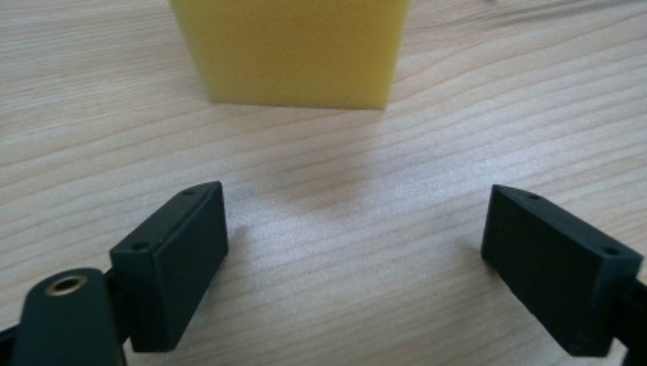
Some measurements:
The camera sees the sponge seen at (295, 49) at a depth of 0.106 meters.
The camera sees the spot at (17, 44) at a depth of 0.145 meters.
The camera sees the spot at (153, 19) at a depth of 0.154 meters.
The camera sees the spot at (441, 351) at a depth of 0.091 meters.
